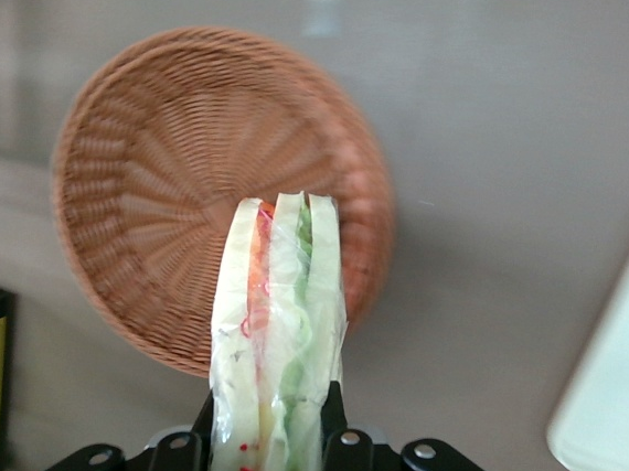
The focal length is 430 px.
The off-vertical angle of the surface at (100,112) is 30°.
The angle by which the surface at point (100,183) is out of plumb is 34°.
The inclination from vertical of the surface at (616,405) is 89°.
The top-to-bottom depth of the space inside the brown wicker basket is 4.6 cm.
